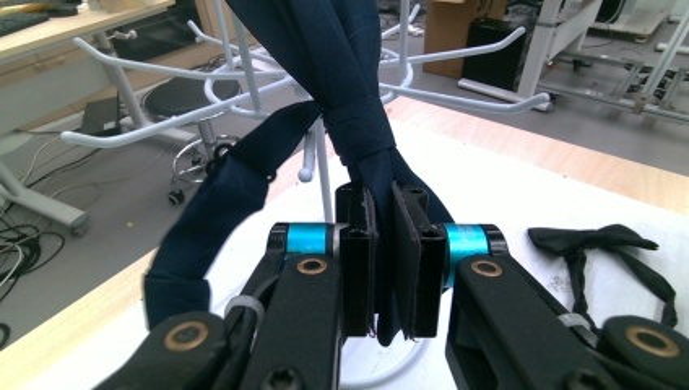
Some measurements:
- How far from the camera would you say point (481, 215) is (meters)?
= 0.38
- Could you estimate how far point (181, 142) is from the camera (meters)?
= 1.69
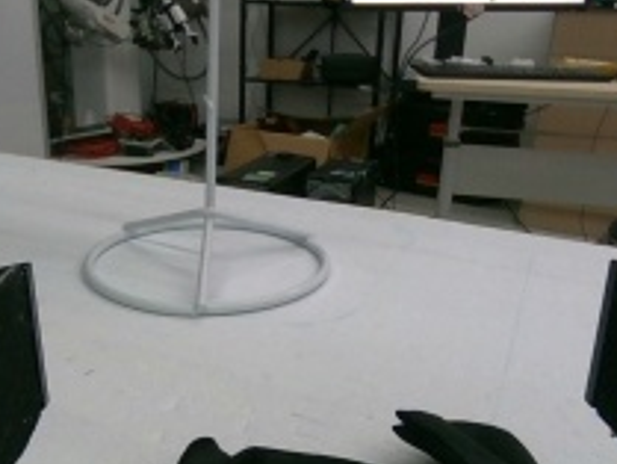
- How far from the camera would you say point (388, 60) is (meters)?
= 3.24
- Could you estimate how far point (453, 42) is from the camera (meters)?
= 1.84
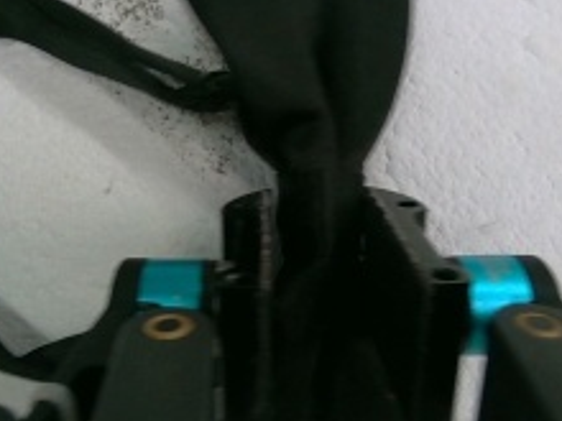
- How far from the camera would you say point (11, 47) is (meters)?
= 0.11
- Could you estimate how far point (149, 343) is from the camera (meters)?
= 0.06
